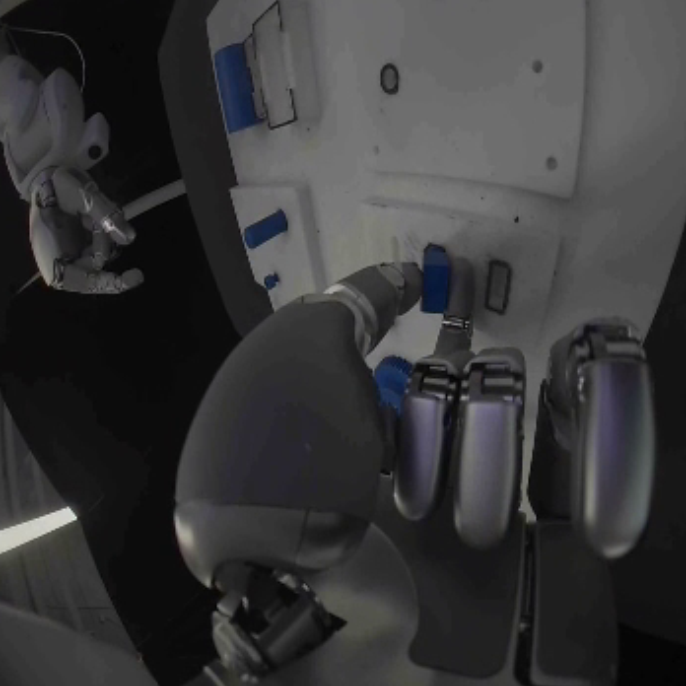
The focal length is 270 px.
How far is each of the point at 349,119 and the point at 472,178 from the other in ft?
0.286

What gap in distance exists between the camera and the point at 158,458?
3.174ft

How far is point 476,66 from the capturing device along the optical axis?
0.076 metres

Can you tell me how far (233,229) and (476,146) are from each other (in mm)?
390

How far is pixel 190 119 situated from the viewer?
0.363 meters

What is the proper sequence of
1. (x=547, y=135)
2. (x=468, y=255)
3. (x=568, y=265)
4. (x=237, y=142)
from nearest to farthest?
(x=547, y=135)
(x=568, y=265)
(x=468, y=255)
(x=237, y=142)

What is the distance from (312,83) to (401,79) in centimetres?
7.4

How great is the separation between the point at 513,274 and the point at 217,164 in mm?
400

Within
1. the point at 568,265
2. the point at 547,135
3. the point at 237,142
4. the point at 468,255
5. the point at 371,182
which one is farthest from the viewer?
the point at 237,142

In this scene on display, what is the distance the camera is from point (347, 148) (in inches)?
6.21

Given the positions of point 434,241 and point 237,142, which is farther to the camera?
point 237,142

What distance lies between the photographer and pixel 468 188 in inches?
4.47

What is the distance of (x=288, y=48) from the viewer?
129 mm

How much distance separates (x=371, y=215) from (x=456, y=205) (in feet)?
0.180

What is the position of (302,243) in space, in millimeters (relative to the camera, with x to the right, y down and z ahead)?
(-36, -68, 225)

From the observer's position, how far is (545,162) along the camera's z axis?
0.247 ft

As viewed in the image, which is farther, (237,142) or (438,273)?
(237,142)

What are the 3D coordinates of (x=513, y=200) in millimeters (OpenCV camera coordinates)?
(77, -53, 99)

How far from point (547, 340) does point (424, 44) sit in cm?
13.3

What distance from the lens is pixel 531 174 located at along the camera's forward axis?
0.267 feet

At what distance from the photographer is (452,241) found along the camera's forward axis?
0.413ft

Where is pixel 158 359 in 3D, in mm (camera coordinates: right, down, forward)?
(-802, 65, 1032)

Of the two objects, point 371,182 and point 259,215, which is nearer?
point 371,182
